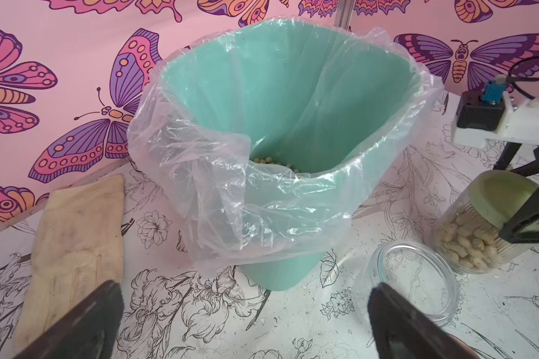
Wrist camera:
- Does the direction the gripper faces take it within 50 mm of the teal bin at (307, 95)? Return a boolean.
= false
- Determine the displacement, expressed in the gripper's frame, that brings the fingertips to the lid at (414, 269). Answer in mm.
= right: 247, down: 222, forward: 196
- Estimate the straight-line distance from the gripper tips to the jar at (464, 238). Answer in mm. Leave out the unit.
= 371
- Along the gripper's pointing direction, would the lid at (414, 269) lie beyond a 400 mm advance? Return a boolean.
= false
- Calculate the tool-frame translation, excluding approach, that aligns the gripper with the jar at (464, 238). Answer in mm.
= right: 284, down: 152
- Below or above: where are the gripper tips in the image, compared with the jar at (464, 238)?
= below
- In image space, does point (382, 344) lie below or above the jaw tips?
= below
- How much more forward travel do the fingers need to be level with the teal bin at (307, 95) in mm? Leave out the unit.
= 295
